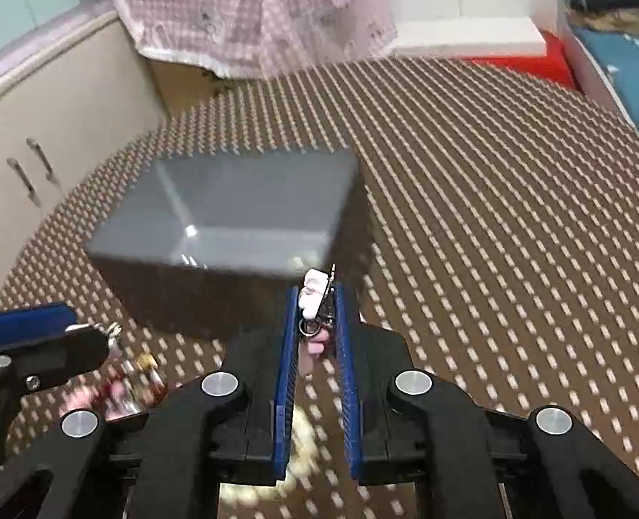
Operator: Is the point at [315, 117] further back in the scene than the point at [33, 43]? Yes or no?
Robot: No
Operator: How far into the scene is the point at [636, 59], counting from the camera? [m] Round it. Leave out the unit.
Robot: 0.94
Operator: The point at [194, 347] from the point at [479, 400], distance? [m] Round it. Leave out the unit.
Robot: 0.16
